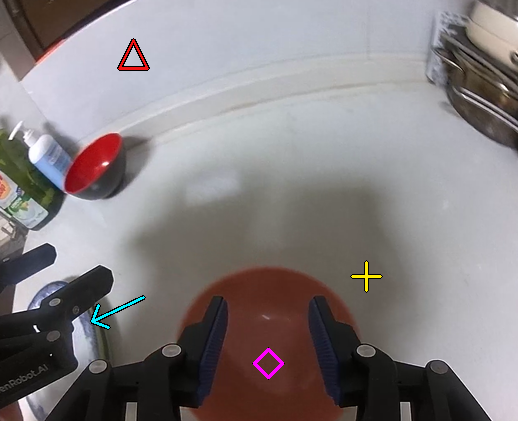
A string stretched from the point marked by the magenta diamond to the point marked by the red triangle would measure 43 cm.
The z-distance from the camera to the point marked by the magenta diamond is 17 cm.
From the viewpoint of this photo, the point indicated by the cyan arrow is 22 cm away.
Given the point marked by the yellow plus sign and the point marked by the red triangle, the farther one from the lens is the point marked by the red triangle.
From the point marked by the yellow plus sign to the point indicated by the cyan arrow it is 30 cm.
